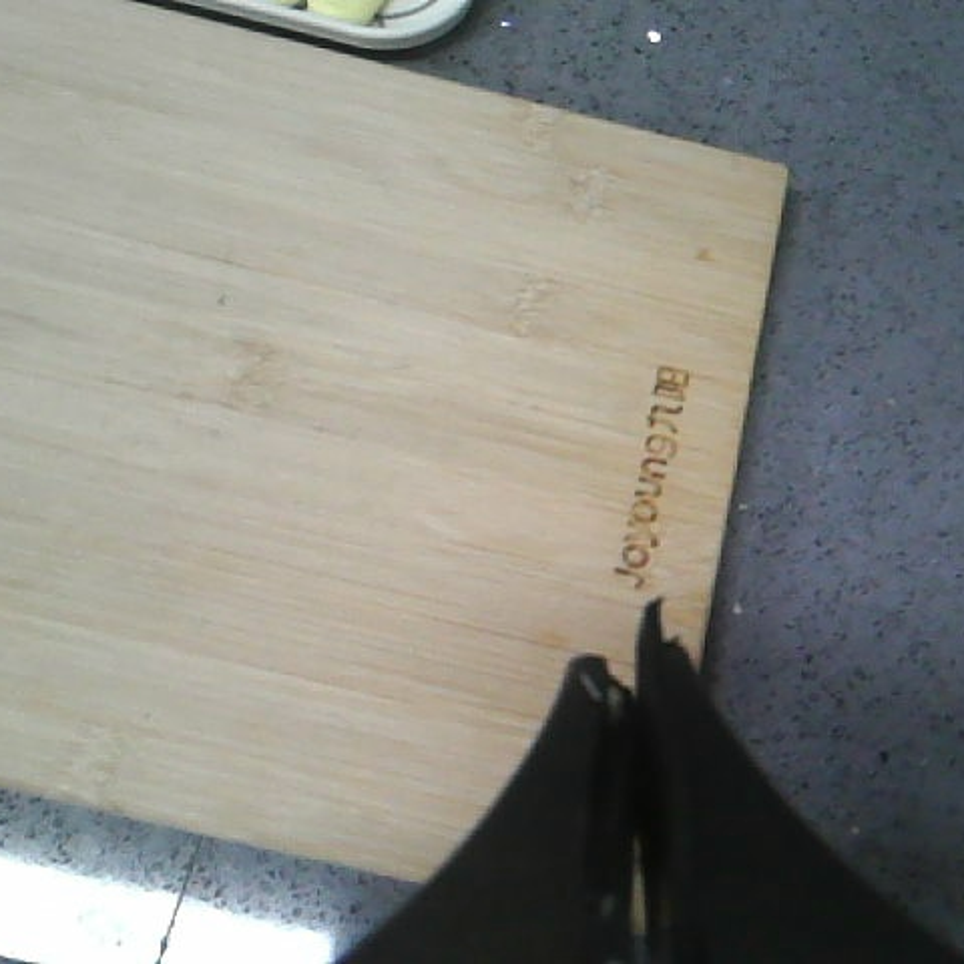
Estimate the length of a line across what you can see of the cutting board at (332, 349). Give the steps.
True size: about 23.6 cm
Opposite edges: (235, 839), (389, 67)
Size in pixels = sqrt((389 - 235)^2 + (839 - 67)^2) = 787 px
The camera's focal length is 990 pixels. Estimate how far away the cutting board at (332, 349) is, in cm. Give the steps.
Depth = focal length * true size / size in pixels = 990 * 23.6 / 787 = 29.7 cm
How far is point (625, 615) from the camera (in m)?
0.272
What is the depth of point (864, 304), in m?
0.337
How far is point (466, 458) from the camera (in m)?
0.282
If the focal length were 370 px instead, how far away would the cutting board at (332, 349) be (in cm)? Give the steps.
Depth = focal length * true size / size in pixels = 370 * 23.6 / 787 = 11.1 cm
